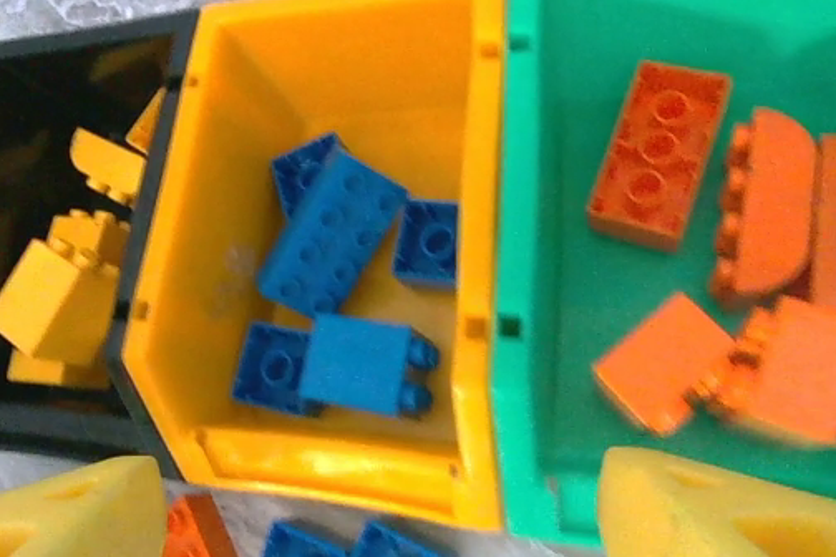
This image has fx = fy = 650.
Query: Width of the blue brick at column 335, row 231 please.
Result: Approximately 34 mm
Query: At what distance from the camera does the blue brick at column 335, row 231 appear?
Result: Approximately 249 mm
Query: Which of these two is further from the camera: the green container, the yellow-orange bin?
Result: The yellow-orange bin
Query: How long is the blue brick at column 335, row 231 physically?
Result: Approximately 61 mm
